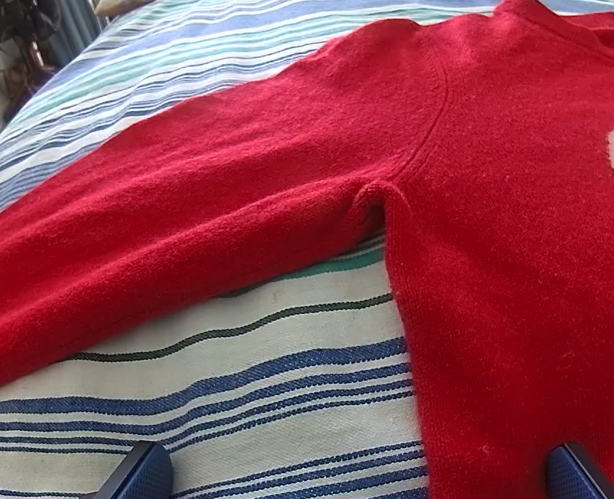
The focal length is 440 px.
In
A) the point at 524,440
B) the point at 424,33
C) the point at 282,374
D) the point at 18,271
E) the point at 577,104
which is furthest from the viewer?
the point at 424,33

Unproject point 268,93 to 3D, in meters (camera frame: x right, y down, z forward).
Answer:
(-0.019, -0.074, 0.199)

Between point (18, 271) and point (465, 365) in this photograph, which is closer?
point (465, 365)

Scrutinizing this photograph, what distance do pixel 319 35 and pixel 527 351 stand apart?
24.5 cm

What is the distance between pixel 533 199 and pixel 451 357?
0.212ft

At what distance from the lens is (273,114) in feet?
0.60

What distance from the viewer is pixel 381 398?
0.307 feet

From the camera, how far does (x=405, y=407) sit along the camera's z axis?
0.09 meters

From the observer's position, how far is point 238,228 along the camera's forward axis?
0.13m

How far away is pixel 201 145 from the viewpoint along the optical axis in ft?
0.57

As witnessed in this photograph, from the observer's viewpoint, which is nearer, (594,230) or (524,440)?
(524,440)

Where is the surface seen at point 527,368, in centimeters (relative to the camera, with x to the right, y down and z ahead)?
(5.1, 2.6, 9.0)

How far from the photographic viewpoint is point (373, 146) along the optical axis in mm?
153

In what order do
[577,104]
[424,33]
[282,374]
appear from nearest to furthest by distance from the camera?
[282,374] < [577,104] < [424,33]

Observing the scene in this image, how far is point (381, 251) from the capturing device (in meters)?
0.12

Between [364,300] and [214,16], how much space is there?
0.35m

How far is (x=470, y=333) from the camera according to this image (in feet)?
0.31

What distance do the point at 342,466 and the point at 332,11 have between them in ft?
1.07

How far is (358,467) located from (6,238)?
0.17 m

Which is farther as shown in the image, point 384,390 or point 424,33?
point 424,33

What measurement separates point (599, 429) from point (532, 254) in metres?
0.05

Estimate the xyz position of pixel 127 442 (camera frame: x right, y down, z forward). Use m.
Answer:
(-0.044, 0.044, 0.093)

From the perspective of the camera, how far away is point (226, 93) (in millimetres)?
208
